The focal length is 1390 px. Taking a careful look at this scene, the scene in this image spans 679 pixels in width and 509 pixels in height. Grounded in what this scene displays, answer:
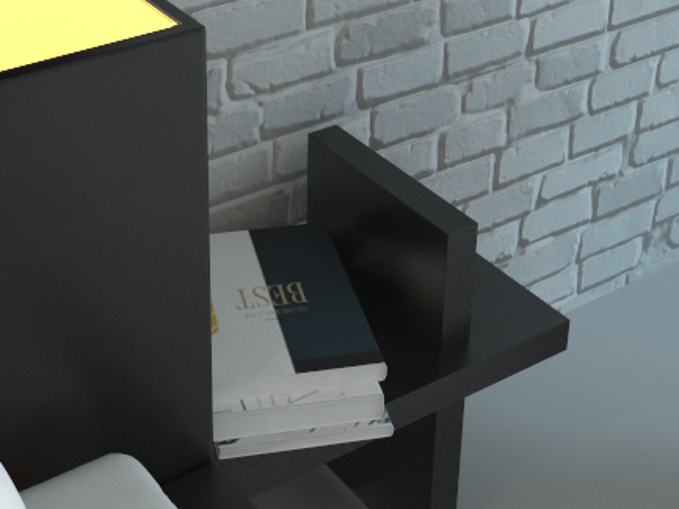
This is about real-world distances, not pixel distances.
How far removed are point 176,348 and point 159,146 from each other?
8.0 inches

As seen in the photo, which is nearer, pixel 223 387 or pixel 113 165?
pixel 113 165

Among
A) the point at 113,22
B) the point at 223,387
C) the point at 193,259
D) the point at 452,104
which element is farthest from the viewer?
the point at 452,104

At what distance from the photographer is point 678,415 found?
1906 mm

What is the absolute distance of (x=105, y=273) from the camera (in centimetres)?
113

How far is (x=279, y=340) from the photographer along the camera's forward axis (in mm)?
1394

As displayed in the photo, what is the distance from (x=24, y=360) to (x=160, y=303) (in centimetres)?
12

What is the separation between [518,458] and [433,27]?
563mm

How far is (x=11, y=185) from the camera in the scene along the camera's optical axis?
1035 millimetres

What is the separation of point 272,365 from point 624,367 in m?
0.77

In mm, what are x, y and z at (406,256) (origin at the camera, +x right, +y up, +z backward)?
(71, 0, -1498)

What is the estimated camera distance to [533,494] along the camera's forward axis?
178 centimetres

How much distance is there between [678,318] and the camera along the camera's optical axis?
6.83ft

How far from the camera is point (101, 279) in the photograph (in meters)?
1.13

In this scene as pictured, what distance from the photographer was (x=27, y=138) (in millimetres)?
1024

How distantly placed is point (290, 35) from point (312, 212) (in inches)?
8.8

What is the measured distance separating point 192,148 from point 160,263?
0.11m

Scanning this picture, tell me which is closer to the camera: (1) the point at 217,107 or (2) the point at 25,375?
(2) the point at 25,375

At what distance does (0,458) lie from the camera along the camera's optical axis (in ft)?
3.81

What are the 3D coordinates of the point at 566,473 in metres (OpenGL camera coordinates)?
(0.28, -0.27, -1.81)

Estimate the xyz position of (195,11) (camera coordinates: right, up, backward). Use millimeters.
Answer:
(-151, 252, -1428)

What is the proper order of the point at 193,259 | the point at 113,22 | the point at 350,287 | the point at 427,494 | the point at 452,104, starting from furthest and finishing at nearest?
the point at 452,104 > the point at 427,494 > the point at 350,287 > the point at 193,259 > the point at 113,22

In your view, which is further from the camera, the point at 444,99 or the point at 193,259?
the point at 444,99
